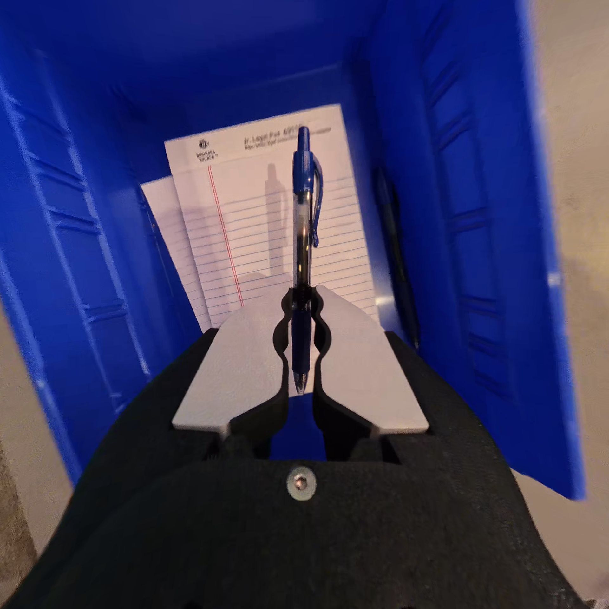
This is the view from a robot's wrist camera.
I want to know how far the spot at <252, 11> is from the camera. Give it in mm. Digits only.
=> 135
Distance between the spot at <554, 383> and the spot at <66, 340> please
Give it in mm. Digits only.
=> 216
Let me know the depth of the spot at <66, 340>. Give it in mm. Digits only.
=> 113
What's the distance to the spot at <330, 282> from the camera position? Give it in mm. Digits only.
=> 198
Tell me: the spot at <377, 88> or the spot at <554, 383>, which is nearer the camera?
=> spot at <554, 383>
